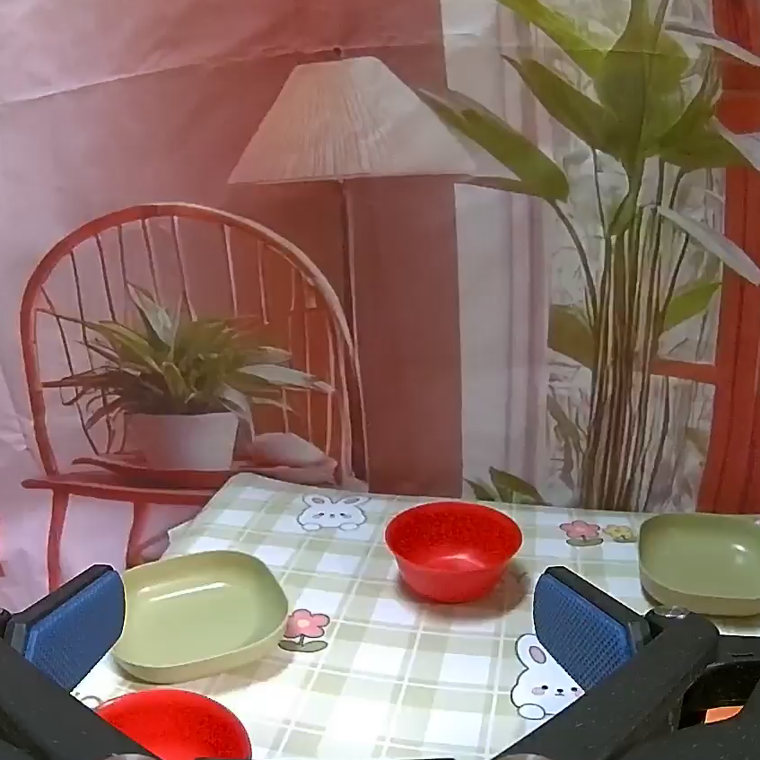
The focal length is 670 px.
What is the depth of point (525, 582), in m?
0.574
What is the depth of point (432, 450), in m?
0.777
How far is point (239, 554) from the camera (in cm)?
58.4
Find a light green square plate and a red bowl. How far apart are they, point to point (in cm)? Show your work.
Light green square plate: pixel (200, 616), depth ≈ 54.6 cm
Red bowl: pixel (453, 551), depth ≈ 61.3 cm
Offset across the image ≈ 23.0 cm
Depth offset = 61.3 − 54.6 = 6.7 cm
Total distance = √(offset across the image² + depth offset²) = √(23.0² + 6.7²) = 24.0 cm
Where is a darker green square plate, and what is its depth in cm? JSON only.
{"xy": [713, 564], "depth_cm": 55.4}
